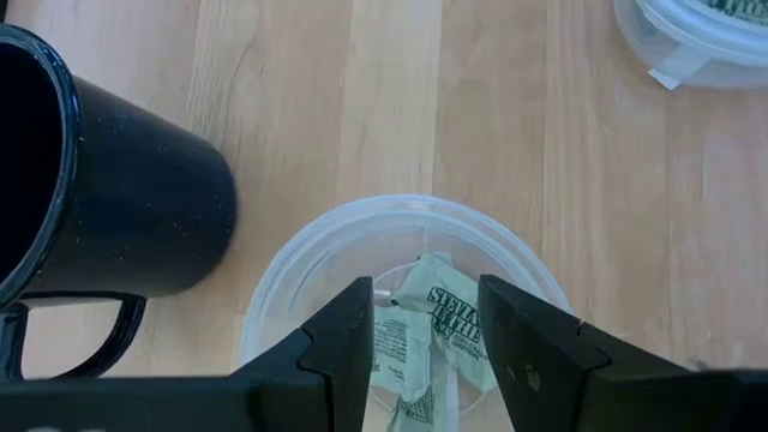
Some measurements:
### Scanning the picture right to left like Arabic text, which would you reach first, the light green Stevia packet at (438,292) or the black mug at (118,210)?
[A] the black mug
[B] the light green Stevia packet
[B]

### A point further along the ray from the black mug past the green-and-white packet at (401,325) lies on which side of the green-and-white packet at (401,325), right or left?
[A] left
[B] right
[B]

